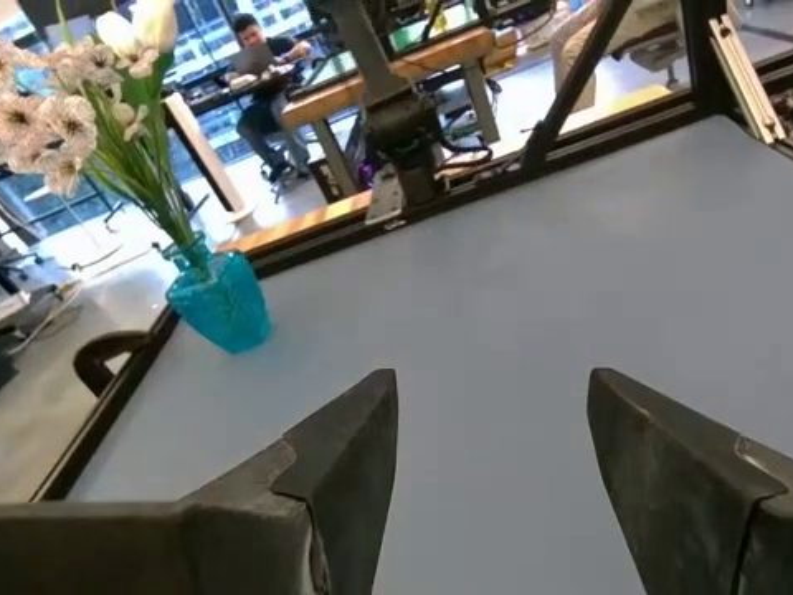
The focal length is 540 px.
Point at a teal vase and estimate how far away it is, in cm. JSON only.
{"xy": [222, 304], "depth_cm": 54.3}
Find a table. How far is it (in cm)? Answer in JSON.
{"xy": [438, 314], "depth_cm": 50.2}
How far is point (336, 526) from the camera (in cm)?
6.7
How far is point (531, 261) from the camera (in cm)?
52.0
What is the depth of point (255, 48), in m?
3.535
